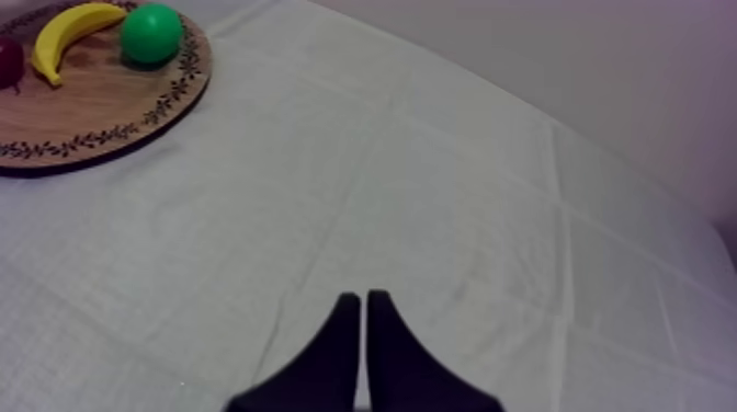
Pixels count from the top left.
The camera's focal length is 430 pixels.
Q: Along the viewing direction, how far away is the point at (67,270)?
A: 24.9cm.
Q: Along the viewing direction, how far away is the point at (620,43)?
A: 50.4cm.
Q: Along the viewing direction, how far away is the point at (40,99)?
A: 33.3cm.
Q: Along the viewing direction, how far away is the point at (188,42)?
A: 44.8cm.
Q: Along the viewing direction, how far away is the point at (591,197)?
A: 48.3cm.
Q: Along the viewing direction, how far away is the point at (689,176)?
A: 56.9cm.
